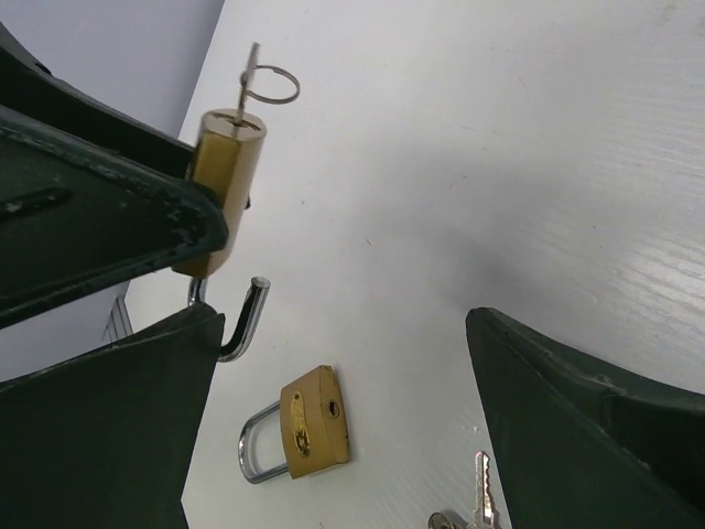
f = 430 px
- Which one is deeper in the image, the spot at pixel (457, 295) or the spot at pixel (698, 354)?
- That would be the spot at pixel (457, 295).
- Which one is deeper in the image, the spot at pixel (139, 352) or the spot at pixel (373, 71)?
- That would be the spot at pixel (373, 71).
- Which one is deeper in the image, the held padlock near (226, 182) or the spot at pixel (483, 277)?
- That would be the spot at pixel (483, 277).
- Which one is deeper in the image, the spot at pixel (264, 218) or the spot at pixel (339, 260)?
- That would be the spot at pixel (264, 218).
